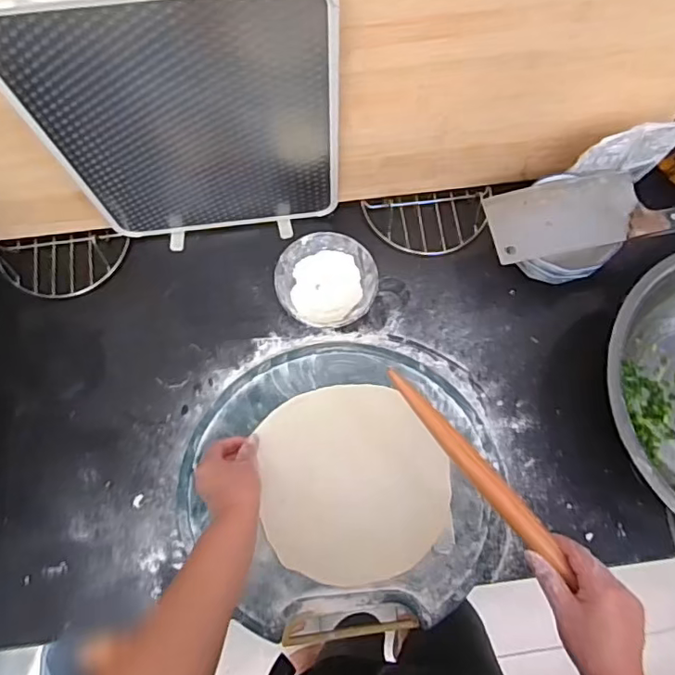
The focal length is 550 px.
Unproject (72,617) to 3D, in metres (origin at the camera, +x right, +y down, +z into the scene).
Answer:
(-0.286, 0.303, 0.594)

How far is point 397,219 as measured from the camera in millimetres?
731

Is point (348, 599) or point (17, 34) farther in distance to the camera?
point (348, 599)

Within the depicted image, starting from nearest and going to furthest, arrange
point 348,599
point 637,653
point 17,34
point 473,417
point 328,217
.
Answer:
1. point 17,34
2. point 637,653
3. point 348,599
4. point 473,417
5. point 328,217

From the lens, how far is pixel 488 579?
61.0 centimetres

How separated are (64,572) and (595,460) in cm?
61.9

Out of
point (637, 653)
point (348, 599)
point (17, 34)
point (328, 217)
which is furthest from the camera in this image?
point (328, 217)

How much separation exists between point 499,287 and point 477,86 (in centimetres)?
24.6

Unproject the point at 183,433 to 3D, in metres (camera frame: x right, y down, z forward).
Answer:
(-0.185, 0.115, 0.657)

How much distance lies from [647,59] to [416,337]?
40.1cm

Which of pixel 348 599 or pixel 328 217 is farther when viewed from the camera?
pixel 328 217

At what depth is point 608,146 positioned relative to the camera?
0.64 m

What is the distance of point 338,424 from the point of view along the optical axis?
0.63 metres

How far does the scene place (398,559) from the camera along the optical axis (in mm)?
606

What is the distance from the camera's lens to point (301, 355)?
67.4cm

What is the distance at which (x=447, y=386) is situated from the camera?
2.185 ft

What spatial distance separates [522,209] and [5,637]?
0.77 metres

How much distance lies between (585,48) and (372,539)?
1.892ft

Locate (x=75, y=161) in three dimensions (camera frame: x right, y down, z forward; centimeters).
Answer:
(-27.2, -18.2, 56.9)

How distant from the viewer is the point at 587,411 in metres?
0.67

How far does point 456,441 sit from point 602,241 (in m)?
0.31

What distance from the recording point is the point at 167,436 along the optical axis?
657mm
